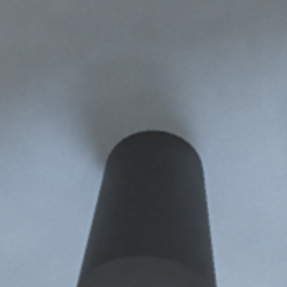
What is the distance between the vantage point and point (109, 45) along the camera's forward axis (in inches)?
3.95

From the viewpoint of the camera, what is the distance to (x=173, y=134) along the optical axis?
0.400 ft

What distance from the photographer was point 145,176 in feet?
0.338

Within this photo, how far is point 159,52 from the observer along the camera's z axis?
0.107 m

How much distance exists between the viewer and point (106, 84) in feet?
0.369

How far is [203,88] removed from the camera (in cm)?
11.5

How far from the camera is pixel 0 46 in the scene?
0.087 metres

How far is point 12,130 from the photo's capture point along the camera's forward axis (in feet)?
0.368
